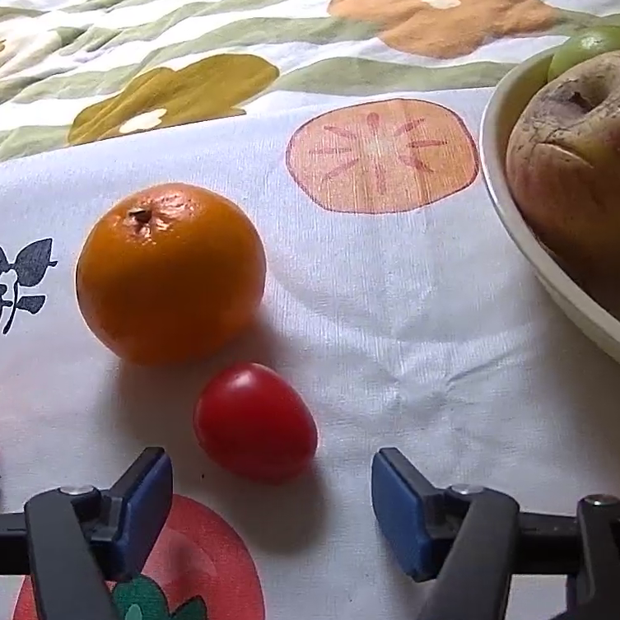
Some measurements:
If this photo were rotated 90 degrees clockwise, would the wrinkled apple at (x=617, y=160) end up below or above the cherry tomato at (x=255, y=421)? below
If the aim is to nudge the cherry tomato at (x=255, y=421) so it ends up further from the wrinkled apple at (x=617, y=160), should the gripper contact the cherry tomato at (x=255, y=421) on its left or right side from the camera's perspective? right
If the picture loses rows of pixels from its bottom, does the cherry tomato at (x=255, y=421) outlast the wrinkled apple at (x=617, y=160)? no
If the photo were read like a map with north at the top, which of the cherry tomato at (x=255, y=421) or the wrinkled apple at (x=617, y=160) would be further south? the cherry tomato
